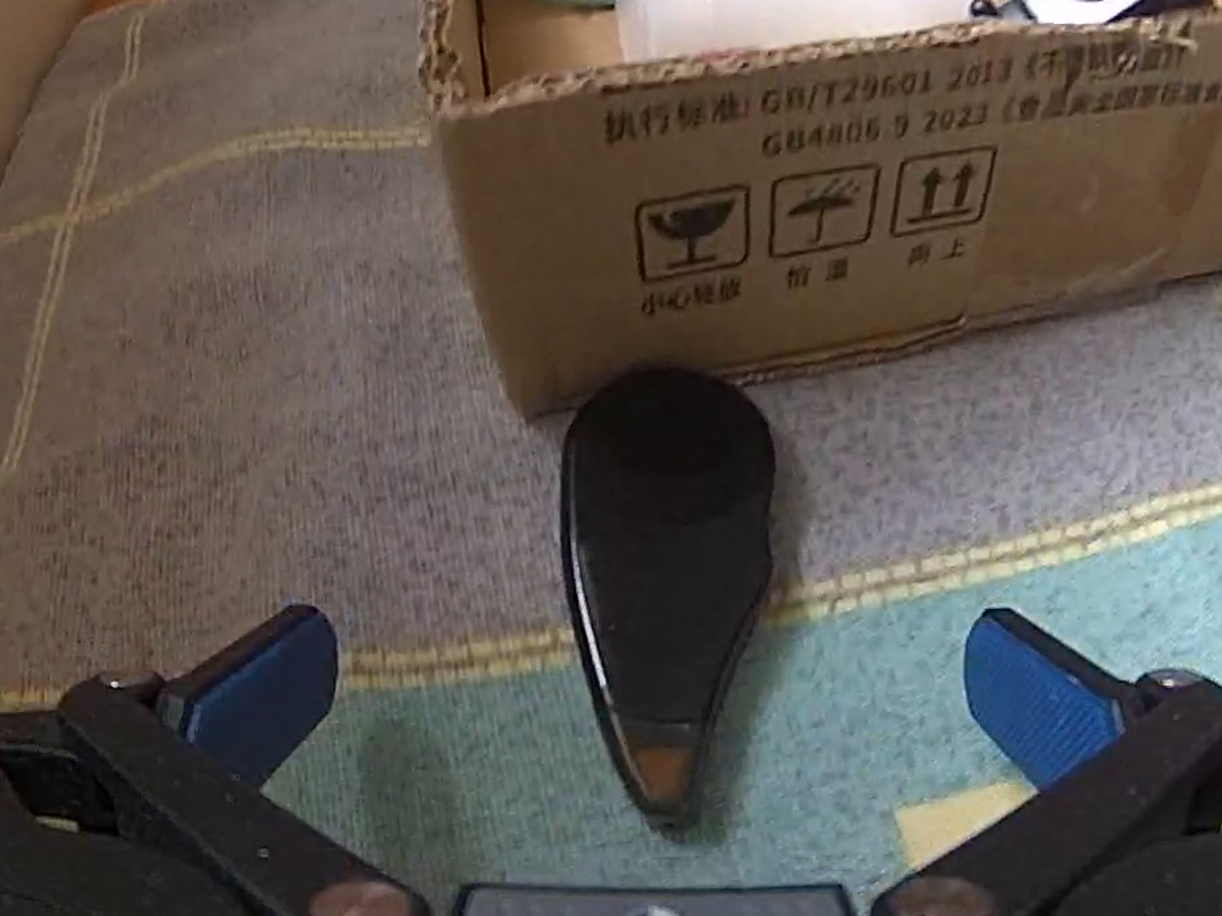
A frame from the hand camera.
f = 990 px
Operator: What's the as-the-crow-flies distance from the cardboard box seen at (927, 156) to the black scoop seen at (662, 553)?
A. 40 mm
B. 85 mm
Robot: B. 85 mm
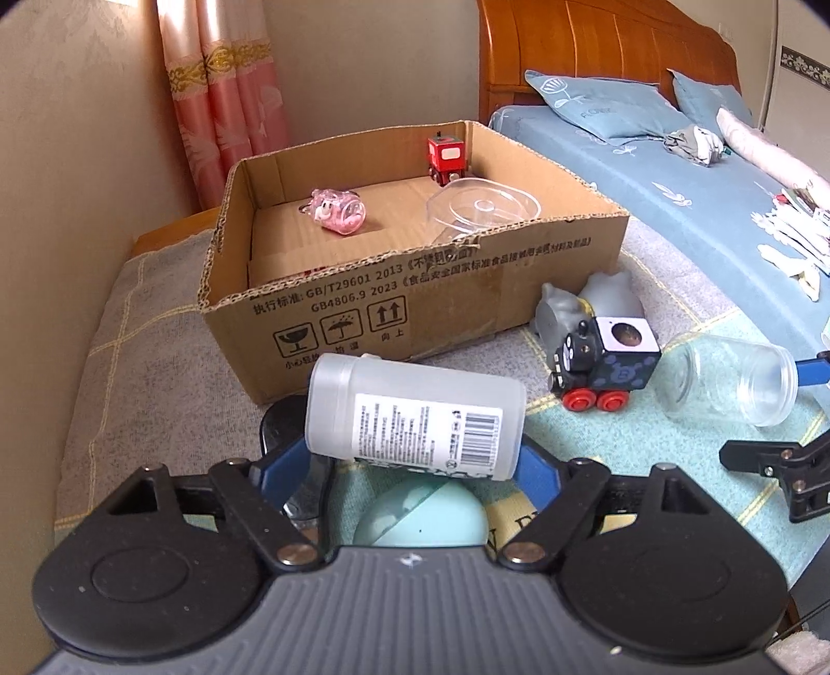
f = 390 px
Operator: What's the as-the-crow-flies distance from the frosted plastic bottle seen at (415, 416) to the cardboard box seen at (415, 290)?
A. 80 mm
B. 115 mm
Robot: A. 80 mm
